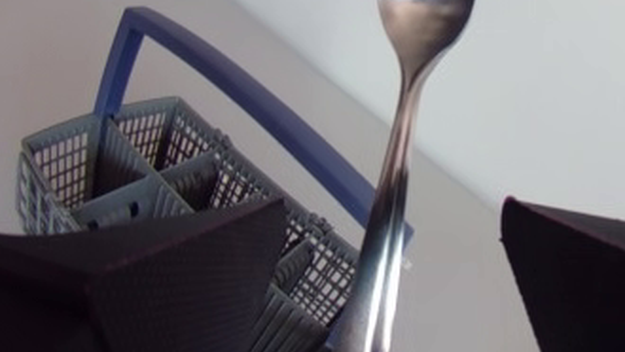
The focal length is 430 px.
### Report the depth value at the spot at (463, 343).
0.429 meters.

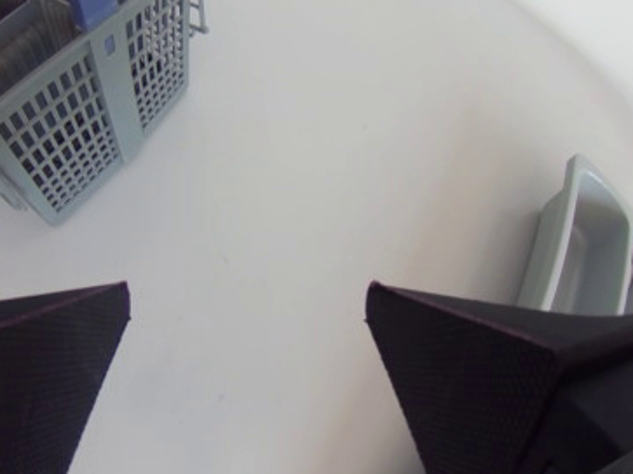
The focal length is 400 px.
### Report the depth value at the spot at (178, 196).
0.236 meters.

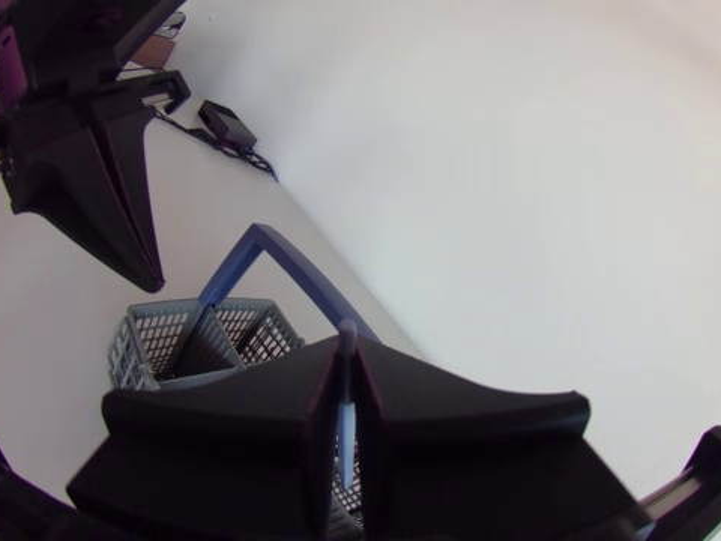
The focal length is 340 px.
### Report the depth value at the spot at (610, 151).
0.512 meters.

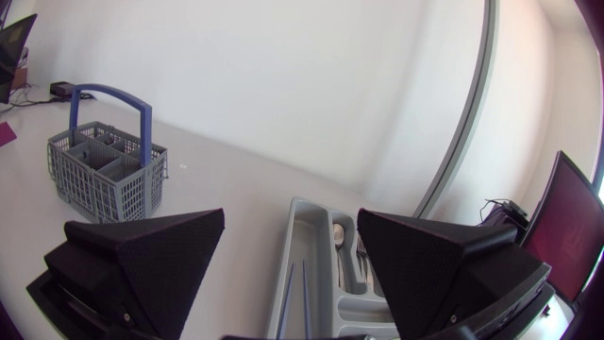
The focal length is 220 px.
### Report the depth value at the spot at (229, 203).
0.468 meters.

